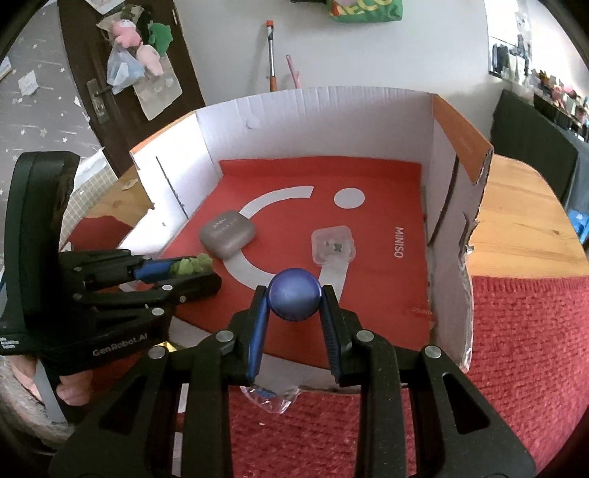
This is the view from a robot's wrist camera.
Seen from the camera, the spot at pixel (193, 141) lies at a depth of 0.253 meters.
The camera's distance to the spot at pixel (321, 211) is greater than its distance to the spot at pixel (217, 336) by 0.150 meters.
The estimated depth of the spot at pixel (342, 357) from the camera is 0.069 meters.
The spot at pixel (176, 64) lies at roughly 1.005 meters from the camera.
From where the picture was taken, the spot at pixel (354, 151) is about 0.227 meters away.
